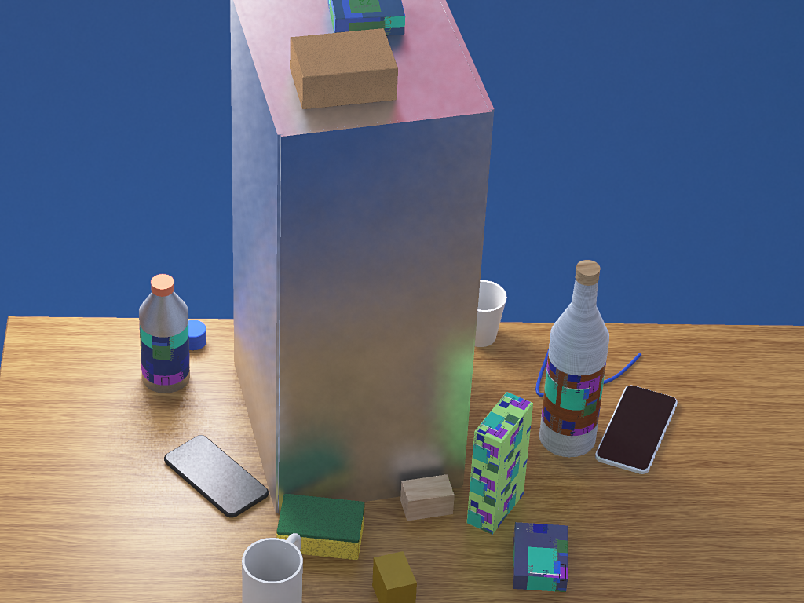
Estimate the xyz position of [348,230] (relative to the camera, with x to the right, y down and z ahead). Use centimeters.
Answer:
(-6.3, -8.3, 273.4)

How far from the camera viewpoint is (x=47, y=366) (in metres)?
3.216

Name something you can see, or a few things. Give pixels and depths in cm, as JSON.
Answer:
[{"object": "phone", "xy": [636, 429], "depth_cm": 315.8}, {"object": "box", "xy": [343, 68], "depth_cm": 264.0}]

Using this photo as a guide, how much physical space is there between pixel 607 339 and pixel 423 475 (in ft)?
0.969

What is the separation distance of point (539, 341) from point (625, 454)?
24.8 centimetres

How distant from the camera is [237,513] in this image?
3.018 m

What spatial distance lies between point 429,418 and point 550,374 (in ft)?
0.607

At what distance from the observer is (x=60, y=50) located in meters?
4.879

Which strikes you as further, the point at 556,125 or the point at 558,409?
the point at 556,125

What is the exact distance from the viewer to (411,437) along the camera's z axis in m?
2.992

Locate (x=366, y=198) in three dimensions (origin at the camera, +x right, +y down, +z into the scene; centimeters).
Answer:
(-4.1, -11.9, 270.7)

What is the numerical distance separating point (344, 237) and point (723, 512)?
68.0cm

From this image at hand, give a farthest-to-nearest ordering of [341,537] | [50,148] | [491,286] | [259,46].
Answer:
[50,148], [491,286], [341,537], [259,46]

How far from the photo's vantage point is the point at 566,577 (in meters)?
2.931

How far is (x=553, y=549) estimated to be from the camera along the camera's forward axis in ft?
9.731

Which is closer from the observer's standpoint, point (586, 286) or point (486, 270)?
point (586, 286)

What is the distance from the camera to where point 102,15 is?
497.9 cm

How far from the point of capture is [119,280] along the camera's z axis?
435.2 cm
